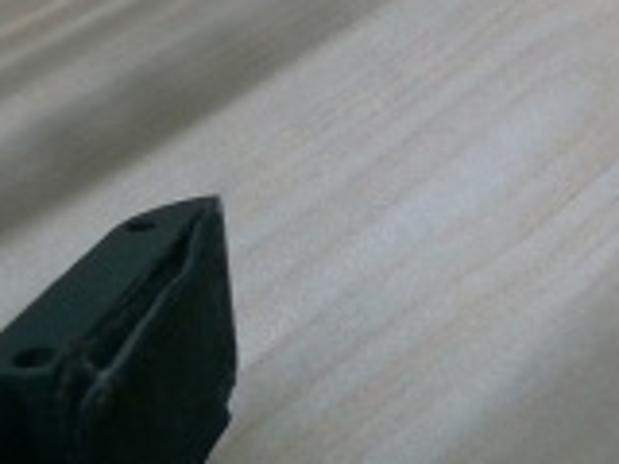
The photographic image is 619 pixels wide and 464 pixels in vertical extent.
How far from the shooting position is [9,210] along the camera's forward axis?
132mm

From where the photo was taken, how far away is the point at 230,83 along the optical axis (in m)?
0.141

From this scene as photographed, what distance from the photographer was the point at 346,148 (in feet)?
0.442

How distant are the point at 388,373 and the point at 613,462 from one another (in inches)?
1.31

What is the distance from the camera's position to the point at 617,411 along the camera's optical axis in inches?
4.49

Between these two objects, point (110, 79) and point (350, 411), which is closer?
point (350, 411)

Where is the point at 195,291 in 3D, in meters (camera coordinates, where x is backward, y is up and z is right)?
(-0.086, -0.006, -0.011)

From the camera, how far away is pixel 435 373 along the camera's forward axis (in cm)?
11.8

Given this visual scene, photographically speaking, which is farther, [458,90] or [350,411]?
[458,90]

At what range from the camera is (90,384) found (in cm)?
6.8

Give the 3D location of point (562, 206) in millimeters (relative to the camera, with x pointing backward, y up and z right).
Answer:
(-128, 4, 40)

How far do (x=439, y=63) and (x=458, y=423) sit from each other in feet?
0.200

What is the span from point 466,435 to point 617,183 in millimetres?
48

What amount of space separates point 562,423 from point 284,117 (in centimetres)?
6.4

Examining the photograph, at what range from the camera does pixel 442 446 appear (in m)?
0.114

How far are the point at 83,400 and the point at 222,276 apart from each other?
2.8 centimetres

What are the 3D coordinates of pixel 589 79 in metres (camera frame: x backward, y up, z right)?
(-0.139, 0.026, 0.049)

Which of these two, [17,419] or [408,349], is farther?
[408,349]

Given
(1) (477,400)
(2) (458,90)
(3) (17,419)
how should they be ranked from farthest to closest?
(2) (458,90) > (1) (477,400) > (3) (17,419)

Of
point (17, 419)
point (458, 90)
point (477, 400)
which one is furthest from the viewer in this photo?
point (458, 90)

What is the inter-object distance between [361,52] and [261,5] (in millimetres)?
20

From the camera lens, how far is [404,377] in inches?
4.65

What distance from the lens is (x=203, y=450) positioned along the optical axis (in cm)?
8.9
